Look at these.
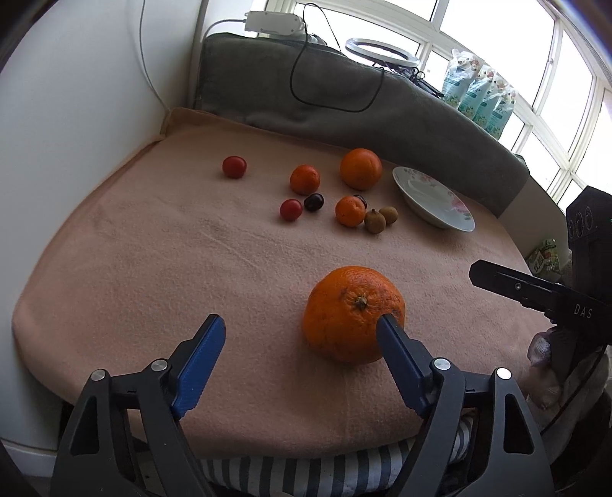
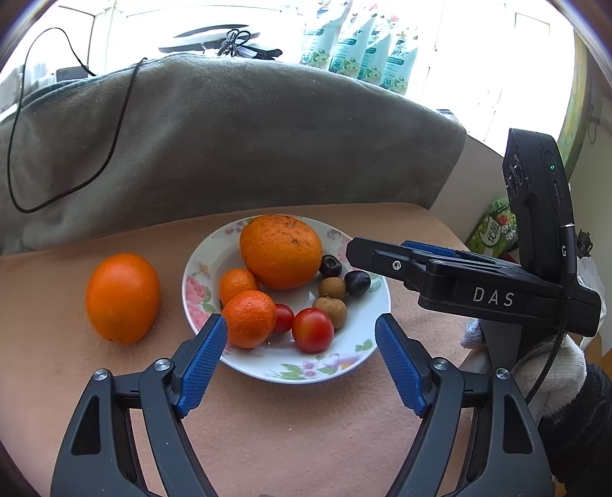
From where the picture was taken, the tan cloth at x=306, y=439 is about 12.6 cm away.
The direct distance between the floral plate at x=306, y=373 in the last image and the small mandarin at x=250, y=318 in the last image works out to 5.2 cm.
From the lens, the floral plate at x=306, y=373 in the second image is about 14.1 cm away.
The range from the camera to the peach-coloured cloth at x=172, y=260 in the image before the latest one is 18.1 cm.
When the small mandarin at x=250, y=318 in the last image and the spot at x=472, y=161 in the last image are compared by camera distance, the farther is the spot at x=472, y=161 in the last image.
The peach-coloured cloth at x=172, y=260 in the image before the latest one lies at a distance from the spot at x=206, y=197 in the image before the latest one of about 9.8 cm.
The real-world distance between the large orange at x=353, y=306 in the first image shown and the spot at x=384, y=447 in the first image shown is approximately 12.5 cm.
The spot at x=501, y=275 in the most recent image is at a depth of 7.3 cm.
